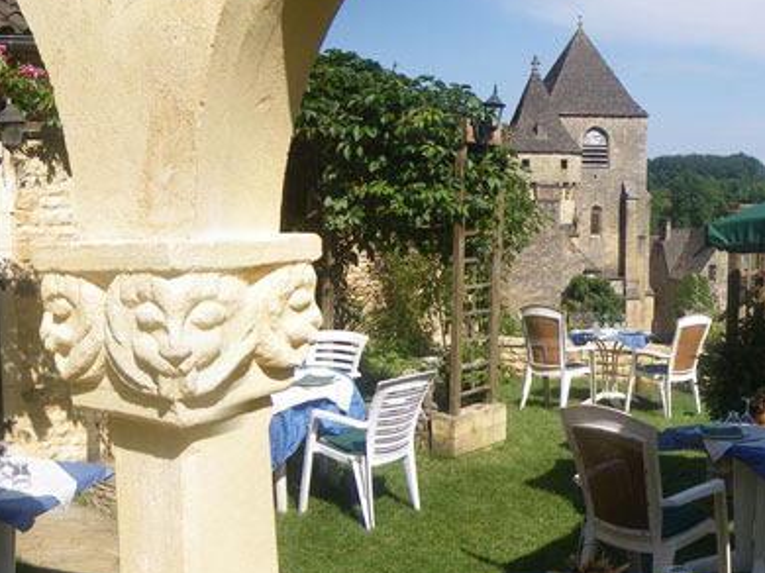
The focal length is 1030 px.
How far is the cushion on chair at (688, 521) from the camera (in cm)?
623.2
